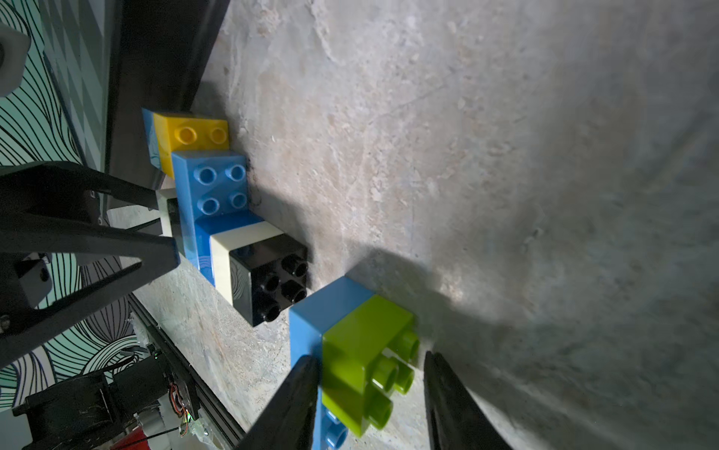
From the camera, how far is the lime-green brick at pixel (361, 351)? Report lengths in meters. 0.083 meters
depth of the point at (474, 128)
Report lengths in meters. 0.074 meters
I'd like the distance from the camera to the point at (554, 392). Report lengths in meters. 0.079 meters
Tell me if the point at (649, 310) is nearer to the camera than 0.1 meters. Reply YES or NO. YES
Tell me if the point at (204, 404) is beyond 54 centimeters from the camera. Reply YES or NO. NO
